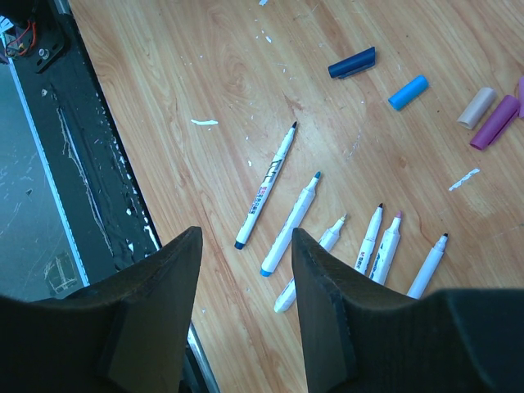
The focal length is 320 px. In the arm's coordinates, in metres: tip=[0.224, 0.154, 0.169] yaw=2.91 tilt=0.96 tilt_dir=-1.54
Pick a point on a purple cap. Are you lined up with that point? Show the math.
Purple cap: at (506, 110)
Going straight down, the gripper lands at: (312, 222)
Error right in the picture ~ 0.149 m
Error up in the picture ~ 0.084 m
Picture right, in the arm's axes = (cos(yaw), sin(yaw)) = (cos(2.91), sin(2.91)) = (-0.973, 0.230)
Picture up, in the arm's axes = (-sin(yaw), cos(yaw)) = (-0.230, -0.973)
Move = error right * picture right + error up * picture up = 0.149 * (-0.973, 0.230) + 0.084 * (-0.230, -0.973) = (-0.164, -0.047) m
Target = tip + move = (0.224, 0.154) + (-0.164, -0.047) = (0.060, 0.107) m
Length of the move = sqrt((-0.164)**2 + (-0.047)**2) = 0.171 m
Lined up (within 0.02 m)? 0.171 >= 0.02, so no
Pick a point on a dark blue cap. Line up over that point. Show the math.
Dark blue cap: at (363, 60)
Going straight down, the gripper lands at: (312, 222)
Error right in the picture ~ 0.048 m
Error up in the picture ~ 0.140 m
Picture right, in the arm's axes = (cos(yaw), sin(yaw)) = (cos(2.91), sin(2.91)) = (-0.973, 0.230)
Picture up, in the arm's axes = (-sin(yaw), cos(yaw)) = (-0.230, -0.973)
Move = error right * picture right + error up * picture up = 0.048 * (-0.973, 0.230) + 0.140 * (-0.230, -0.973) = (-0.079, -0.125) m
Target = tip + move = (0.224, 0.154) + (-0.079, -0.125) = (0.145, 0.029) m
Length of the move = sqrt((-0.079)**2 + (-0.125)**2) = 0.148 m
Lined up to begin with (within 0.02 m)? 0.148 >= 0.02, so no
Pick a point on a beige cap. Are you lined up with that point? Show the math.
Beige cap: at (486, 94)
Going straight down, the gripper lands at: (312, 222)
Error right in the picture ~ 0.137 m
Error up in the picture ~ 0.099 m
Picture right, in the arm's axes = (cos(yaw), sin(yaw)) = (cos(2.91), sin(2.91)) = (-0.973, 0.230)
Picture up, in the arm's axes = (-sin(yaw), cos(yaw)) = (-0.230, -0.973)
Move = error right * picture right + error up * picture up = 0.137 * (-0.973, 0.230) + 0.099 * (-0.230, -0.973) = (-0.156, -0.065) m
Target = tip + move = (0.224, 0.154) + (-0.156, -0.065) = (0.068, 0.089) m
Length of the move = sqrt((-0.156)**2 + (-0.065)**2) = 0.169 m
Lined up (within 0.02 m)? 0.169 >= 0.02, so no
